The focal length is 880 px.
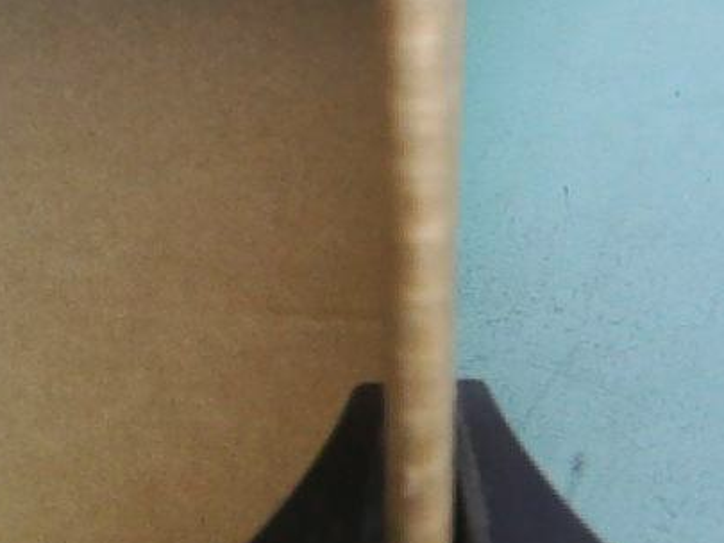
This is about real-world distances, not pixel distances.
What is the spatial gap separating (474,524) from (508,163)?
1.378ft

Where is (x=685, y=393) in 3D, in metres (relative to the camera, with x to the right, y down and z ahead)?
(0.158, 0.060, 0.430)

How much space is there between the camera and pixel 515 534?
0.271ft

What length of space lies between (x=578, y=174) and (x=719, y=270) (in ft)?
0.295

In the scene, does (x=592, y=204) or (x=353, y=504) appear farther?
(x=592, y=204)

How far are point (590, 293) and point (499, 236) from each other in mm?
57

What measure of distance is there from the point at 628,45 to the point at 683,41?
0.105 ft

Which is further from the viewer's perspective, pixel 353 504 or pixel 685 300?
pixel 685 300

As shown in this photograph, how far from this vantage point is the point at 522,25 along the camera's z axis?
20.61 inches

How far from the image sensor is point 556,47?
1.689 feet

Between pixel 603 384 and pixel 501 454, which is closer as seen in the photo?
pixel 501 454

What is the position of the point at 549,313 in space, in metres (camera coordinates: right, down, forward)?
(0.097, 0.022, 0.454)

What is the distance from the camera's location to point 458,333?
17.99 inches

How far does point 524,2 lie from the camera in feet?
1.737

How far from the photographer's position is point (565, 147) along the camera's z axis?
1.606 feet

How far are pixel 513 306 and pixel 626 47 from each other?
177 millimetres

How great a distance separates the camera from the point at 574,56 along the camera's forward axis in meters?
0.510

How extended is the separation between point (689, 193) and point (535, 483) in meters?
0.413

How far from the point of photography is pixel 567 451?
428mm

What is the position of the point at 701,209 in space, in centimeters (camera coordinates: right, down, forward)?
(18.2, -3.3, 46.5)

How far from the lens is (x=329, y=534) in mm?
83
